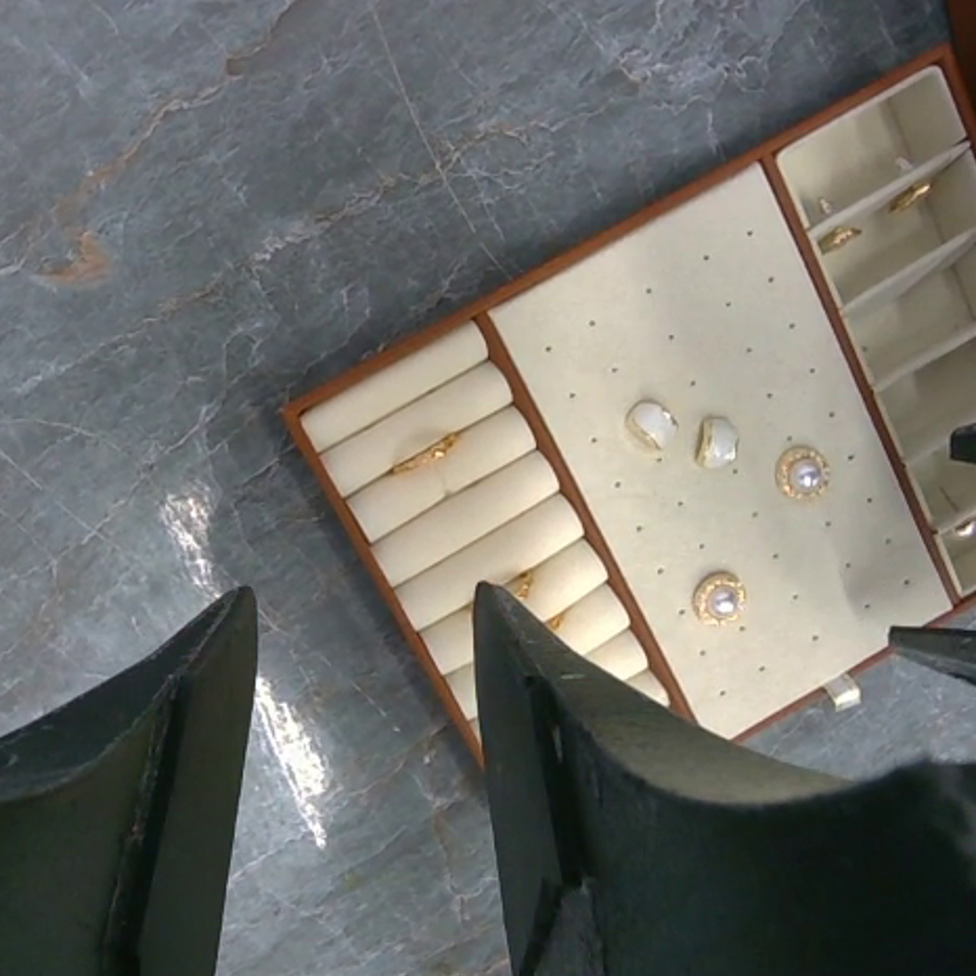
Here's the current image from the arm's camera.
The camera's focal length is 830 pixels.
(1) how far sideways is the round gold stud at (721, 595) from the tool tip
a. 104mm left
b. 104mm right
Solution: b.
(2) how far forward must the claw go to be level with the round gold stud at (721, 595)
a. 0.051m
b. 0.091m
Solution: a.
